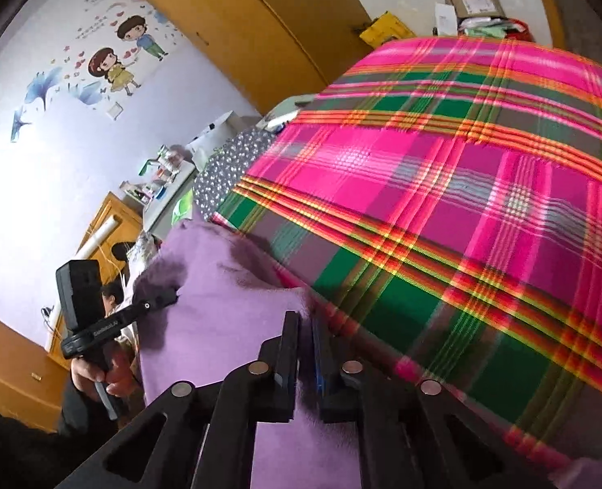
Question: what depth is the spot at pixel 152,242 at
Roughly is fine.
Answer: 46 inches.

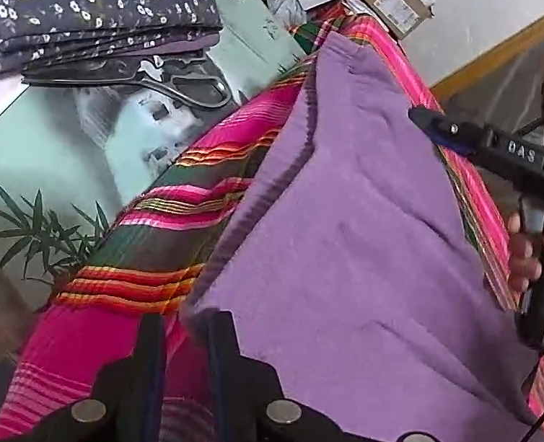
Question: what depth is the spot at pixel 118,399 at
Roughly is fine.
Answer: 3 inches.

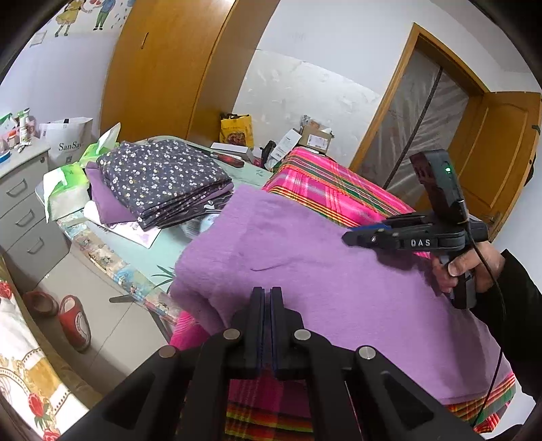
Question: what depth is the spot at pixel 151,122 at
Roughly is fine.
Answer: 34 inches.

